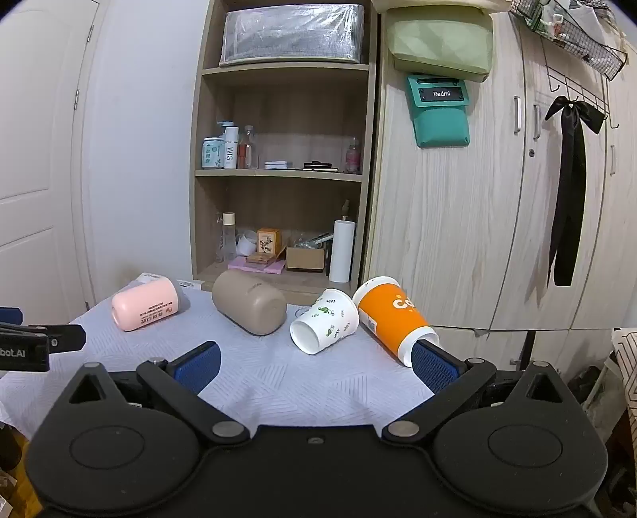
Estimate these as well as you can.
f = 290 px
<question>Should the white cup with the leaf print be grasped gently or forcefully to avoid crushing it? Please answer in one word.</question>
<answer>Gently</answer>
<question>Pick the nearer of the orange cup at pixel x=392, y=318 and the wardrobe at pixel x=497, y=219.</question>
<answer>the orange cup</answer>
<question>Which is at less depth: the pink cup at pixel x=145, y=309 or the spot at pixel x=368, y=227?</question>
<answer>the pink cup at pixel x=145, y=309</answer>
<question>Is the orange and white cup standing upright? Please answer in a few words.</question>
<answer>No, it is tipped over.</answer>
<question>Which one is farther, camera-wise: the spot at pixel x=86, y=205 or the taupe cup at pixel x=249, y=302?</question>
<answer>the spot at pixel x=86, y=205</answer>
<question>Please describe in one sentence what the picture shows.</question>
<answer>A black gripper with blue pads faces a cloth-covered table bearing several cups and similar containers, with open shelves and pale wood-grain cabinet doors behind it.</answer>
